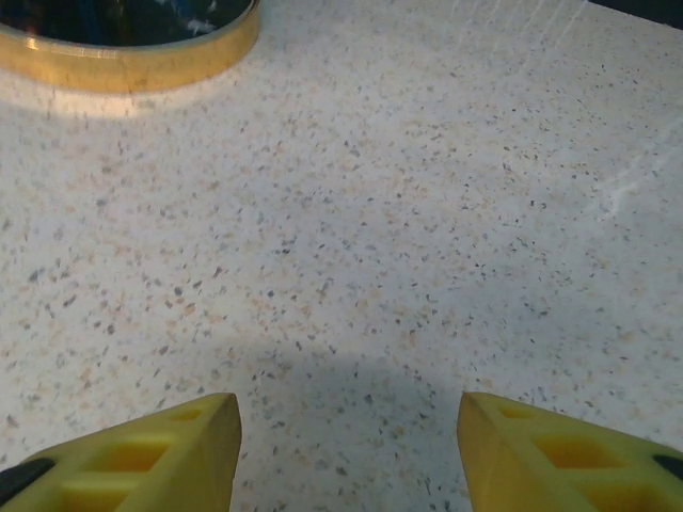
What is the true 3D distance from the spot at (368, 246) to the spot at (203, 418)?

around 4.4 inches

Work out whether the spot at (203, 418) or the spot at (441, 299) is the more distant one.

the spot at (441, 299)

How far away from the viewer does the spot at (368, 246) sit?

around 7.0 inches

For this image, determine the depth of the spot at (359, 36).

around 10.5 inches

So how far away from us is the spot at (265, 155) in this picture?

around 7.6 inches

